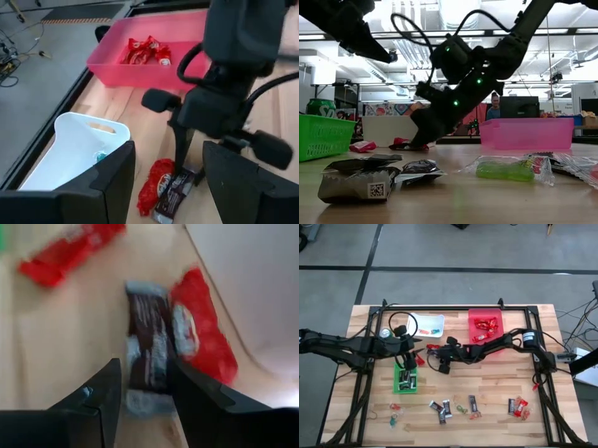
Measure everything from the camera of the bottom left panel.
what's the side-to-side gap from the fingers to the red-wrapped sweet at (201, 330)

3.0 cm to the right

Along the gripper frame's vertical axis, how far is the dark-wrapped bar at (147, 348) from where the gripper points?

0.9 cm up

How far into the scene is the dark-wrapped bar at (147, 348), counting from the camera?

11.0 cm

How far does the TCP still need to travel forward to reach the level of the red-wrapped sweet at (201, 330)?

1.4 cm

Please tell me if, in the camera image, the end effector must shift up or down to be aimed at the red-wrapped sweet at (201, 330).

up

